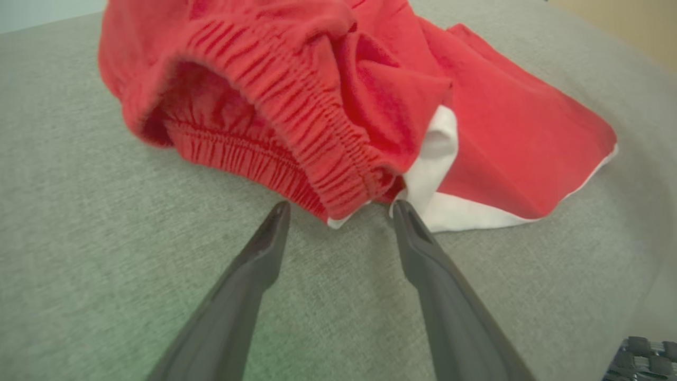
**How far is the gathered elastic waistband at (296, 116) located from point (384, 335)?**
0.088 m

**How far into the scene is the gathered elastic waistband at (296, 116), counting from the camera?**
0.078 m

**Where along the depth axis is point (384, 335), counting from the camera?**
0.101 m

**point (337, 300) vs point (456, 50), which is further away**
point (456, 50)

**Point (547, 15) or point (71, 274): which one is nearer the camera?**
point (71, 274)

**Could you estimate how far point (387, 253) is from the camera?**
0.117 m

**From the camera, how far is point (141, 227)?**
0.104 m

